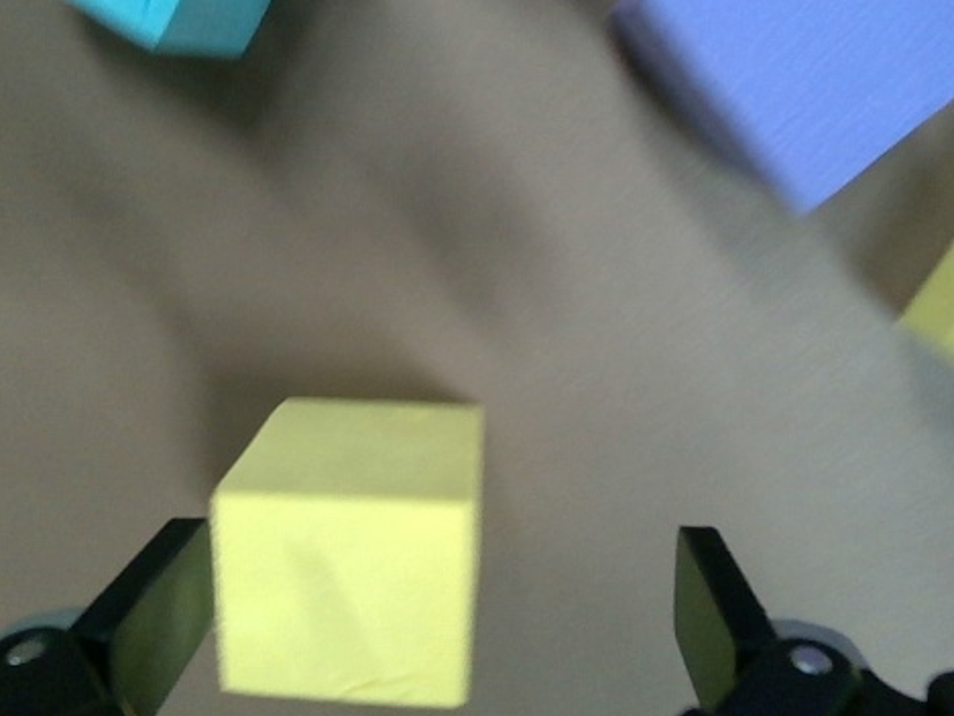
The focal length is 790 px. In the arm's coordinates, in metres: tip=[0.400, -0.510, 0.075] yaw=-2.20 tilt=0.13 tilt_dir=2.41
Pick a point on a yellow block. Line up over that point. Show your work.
Yellow block: pixel (346, 513)
Going straight down, the gripper lands at: (455, 479)
Gap right in the image ~ -0.026 m
Gap up in the image ~ -0.003 m
Image right, in the arm's axes = (cos(yaw), sin(yaw)) = (cos(-2.20), sin(-2.20)) = (-0.589, -0.808)
Image up, in the arm's axes = (-sin(yaw), cos(yaw)) = (0.808, -0.589)
Move = gap right * image right + gap up * image up = -0.026 * (-0.589, -0.808) + (-0.003) * (0.808, -0.589) = (0.013, 0.023) m
Goal = tip + move = (0.400, -0.510) + (0.013, 0.023) = (0.413, -0.487) m
Length of the move = sqrt(0.013**2 + 0.023**2) = 0.026 m
Lined up before the move (within 0.02 m)? 0.026 >= 0.02, so no
